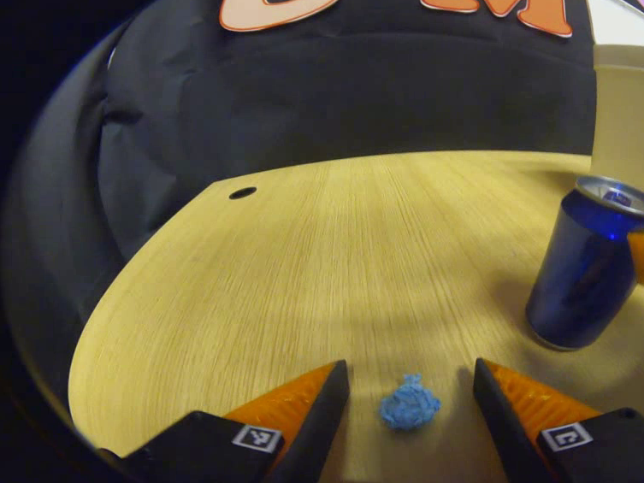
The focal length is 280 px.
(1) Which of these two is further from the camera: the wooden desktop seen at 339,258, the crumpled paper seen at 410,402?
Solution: the wooden desktop
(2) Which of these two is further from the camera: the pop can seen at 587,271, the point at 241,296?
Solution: the point at 241,296
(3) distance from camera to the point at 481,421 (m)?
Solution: approximately 0.098 metres
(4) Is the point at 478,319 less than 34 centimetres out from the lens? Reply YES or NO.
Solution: YES
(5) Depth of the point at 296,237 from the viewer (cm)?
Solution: approximately 31.6 centimetres
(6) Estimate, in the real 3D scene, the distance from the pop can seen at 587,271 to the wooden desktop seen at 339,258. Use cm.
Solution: approximately 20.8 centimetres
